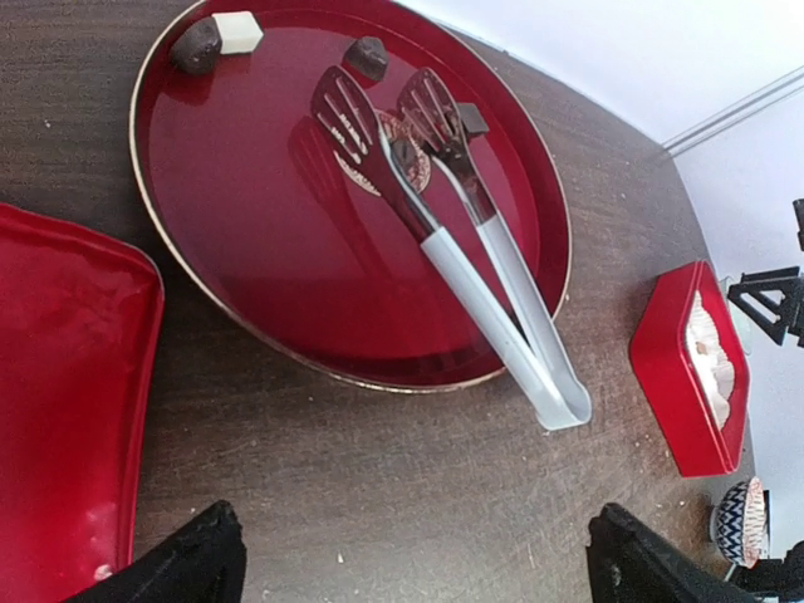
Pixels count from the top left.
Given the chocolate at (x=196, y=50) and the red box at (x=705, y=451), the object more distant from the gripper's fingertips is the red box.
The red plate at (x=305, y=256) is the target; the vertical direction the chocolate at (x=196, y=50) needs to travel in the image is down.
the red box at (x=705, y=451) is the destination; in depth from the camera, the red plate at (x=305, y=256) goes farther
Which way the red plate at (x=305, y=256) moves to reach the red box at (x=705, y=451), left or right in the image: right.
